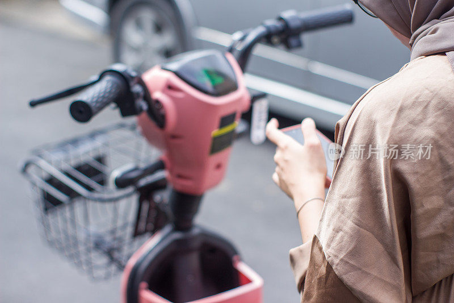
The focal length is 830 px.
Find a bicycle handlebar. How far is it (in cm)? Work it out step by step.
Pixel: (287, 29)
Edges: (229, 49), (350, 8)
Apparent size = √((350 − 229)² + (49 − 8)²) = 128 px
Physical size ≈ 28.1 cm
Distance from the camera = focal length × physical size ÷ apparent size = 830 × 28.1 ÷ 128 = 182.2 cm
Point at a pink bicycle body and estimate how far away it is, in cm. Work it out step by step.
Pixel: (192, 128)
Edges: (189, 84), (194, 194)
Apparent size = √((194 − 189)² + (194 − 84)²) = 110 px
Physical size ≈ 21.3 cm
Distance from the camera = focal length × physical size ÷ apparent size = 830 × 21.3 ÷ 110 = 160.7 cm
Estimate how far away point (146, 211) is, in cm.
179.4
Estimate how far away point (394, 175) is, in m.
1.141
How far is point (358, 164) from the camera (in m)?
1.157
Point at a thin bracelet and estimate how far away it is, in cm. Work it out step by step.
Pixel: (306, 203)
Edges: (296, 212), (320, 198)
Apparent size = √((320 − 296)² + (212 − 198)²) = 28 px
Physical size ≈ 4.5 cm
Distance from the camera = focal length × physical size ÷ apparent size = 830 × 4.5 ÷ 28 = 133.4 cm
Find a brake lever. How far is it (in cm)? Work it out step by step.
Pixel: (64, 92)
Edges: (29, 105), (100, 78)
Apparent size = √((100 − 29)² + (105 − 78)²) = 76 px
Physical size ≈ 13.7 cm
Distance from the camera = focal length × physical size ÷ apparent size = 830 × 13.7 ÷ 76 = 149.6 cm
